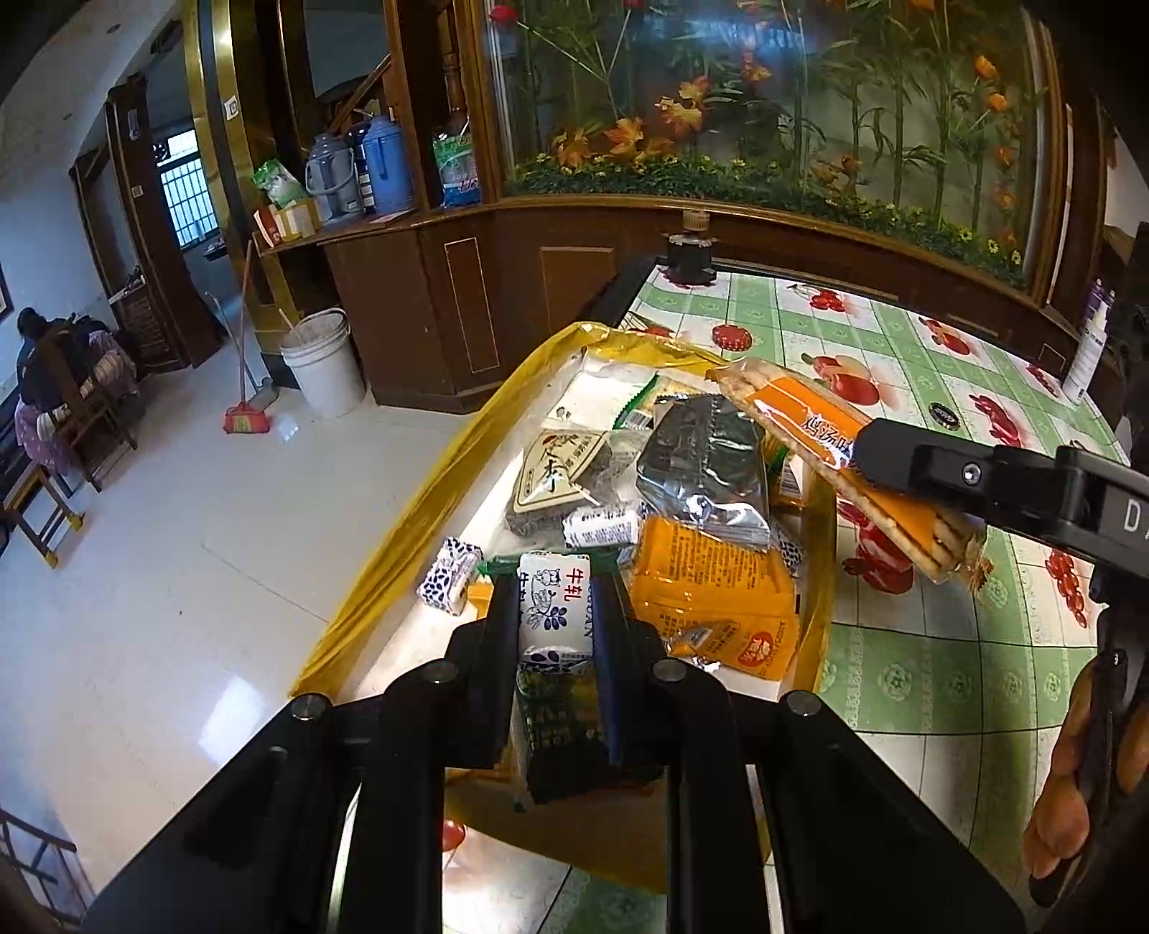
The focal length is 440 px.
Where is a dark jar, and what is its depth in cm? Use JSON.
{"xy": [688, 251], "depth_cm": 47.2}
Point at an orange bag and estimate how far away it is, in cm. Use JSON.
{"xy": [707, 590], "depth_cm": 15.9}
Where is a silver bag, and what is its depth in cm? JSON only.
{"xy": [707, 460], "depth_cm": 19.9}
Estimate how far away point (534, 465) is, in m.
0.218
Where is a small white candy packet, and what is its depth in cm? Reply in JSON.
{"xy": [552, 601], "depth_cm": 11.4}
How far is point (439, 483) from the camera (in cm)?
20.4
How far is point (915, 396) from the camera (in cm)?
31.2
